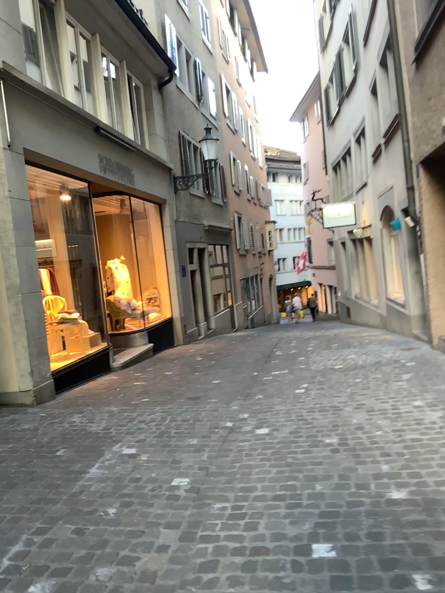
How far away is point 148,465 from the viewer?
135 inches

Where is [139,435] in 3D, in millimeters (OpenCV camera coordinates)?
(-686, 1211, 4098)

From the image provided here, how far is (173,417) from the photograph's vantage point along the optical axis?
15.1 ft

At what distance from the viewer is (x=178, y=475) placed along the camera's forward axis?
324cm

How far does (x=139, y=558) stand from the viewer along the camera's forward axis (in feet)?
7.59

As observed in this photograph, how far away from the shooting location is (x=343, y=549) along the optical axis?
220cm

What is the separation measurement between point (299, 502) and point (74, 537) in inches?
47.0

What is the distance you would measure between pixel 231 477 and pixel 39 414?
100 inches

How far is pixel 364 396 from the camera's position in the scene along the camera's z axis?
15.1ft

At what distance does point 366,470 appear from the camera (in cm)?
300

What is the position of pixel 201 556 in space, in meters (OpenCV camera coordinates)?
(-0.09, 1.24, 2.29)

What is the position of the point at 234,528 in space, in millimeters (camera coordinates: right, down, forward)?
(64, 1207, 2494)

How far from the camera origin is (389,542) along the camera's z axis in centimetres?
221

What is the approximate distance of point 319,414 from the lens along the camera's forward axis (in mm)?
4250
